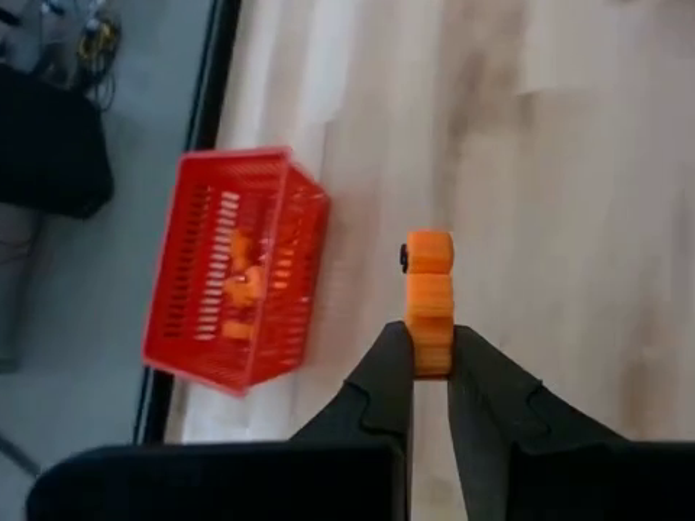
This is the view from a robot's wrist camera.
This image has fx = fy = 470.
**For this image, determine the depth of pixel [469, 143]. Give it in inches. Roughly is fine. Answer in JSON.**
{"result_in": 11}

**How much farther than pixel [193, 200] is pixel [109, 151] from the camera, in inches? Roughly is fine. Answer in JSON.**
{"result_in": 79}

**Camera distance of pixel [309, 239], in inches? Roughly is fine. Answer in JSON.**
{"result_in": 12}

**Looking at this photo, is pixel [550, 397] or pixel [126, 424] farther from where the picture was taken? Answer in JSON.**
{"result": "pixel [126, 424]"}

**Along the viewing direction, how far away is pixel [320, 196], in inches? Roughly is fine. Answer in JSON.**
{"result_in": 13}

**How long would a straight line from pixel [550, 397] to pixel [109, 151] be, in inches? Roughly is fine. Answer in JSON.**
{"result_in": 104}

